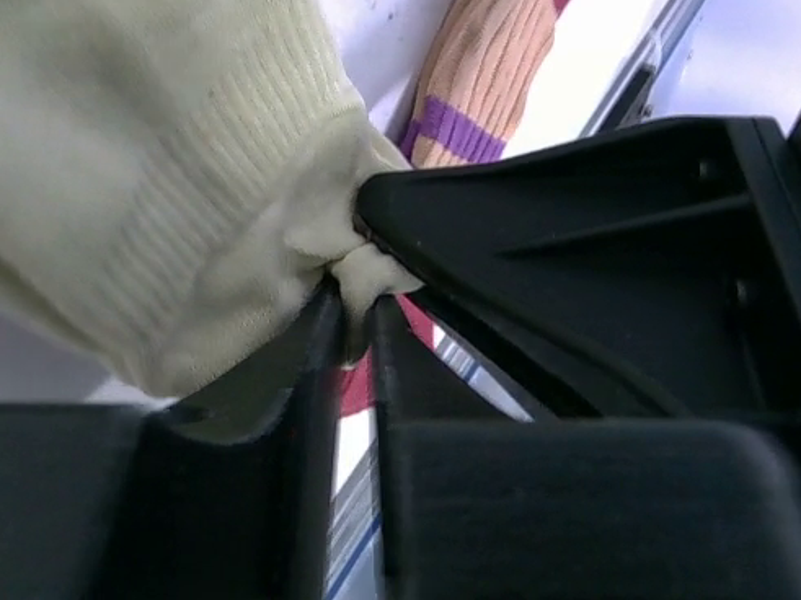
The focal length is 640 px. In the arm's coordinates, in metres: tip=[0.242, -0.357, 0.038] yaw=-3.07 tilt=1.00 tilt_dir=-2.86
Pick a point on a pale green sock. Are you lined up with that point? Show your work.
Pale green sock: at (77, 101)
Going straight down, the gripper lands at: (280, 256)
Error right in the image ≈ -0.039 m
Error up in the image ≈ 0.062 m
Image right, in the arm's axes = (cos(yaw), sin(yaw)) = (cos(-3.07), sin(-3.07)) = (-0.997, -0.072)
Image up, in the arm's axes = (-sin(yaw), cos(yaw)) = (0.072, -0.997)
Move = error right * image right + error up * image up = -0.039 * (-0.997, -0.072) + 0.062 * (0.072, -0.997) = (0.043, -0.059) m
Goal = tip + move = (0.242, -0.357) + (0.043, -0.059) = (0.285, -0.416) m
Distance to move = sqrt(0.043^2 + (-0.059)^2) = 0.073 m
Lined up (within 0.02 m)? 0.073 >= 0.02, so no
